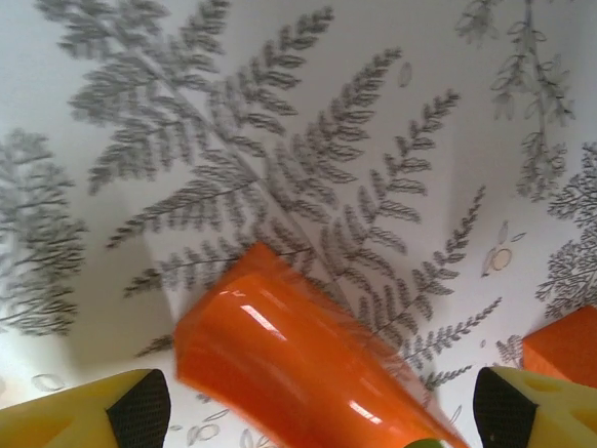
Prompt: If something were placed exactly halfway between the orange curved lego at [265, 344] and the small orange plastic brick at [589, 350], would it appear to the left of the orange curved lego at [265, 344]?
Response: no

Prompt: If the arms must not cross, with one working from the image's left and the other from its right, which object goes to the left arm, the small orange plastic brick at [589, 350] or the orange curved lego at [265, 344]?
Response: the orange curved lego

